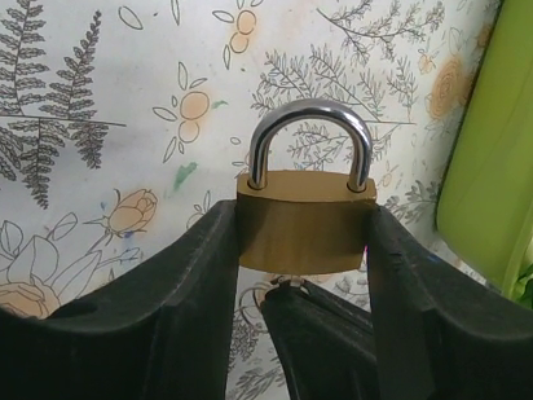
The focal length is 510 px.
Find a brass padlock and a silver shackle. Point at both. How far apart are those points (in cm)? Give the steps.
Brass padlock: at (302, 220), depth ~ 12.8 cm
Silver shackle: at (334, 111), depth ~ 12.1 cm
Gap across the image ~ 2.8 cm
Depth gap = 12.8 - 12.1 = 0.7 cm
Straight-line distance = sqrt(gap across the image**2 + depth gap**2) = sqrt(2.8**2 + 0.7**2) = 2.9 cm
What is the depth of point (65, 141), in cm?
15.2
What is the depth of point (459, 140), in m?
0.39
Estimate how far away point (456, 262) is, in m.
0.52
